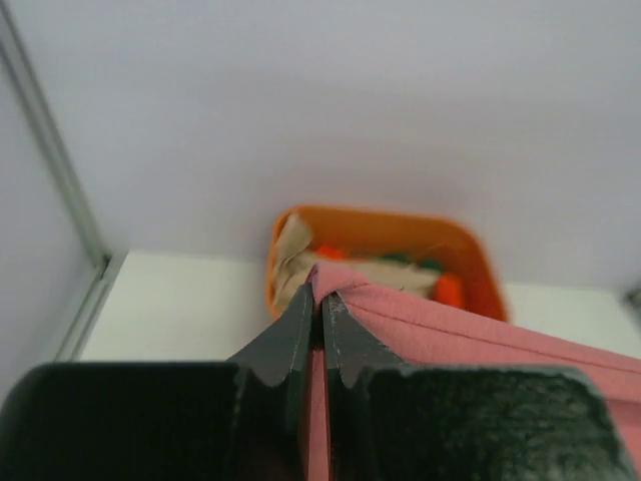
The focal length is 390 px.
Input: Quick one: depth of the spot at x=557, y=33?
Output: 47.2 cm.
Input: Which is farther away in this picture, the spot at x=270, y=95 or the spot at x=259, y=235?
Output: The spot at x=259, y=235.
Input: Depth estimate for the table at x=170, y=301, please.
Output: 72.8 cm.
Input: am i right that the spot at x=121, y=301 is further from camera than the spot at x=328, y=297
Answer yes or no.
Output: Yes.
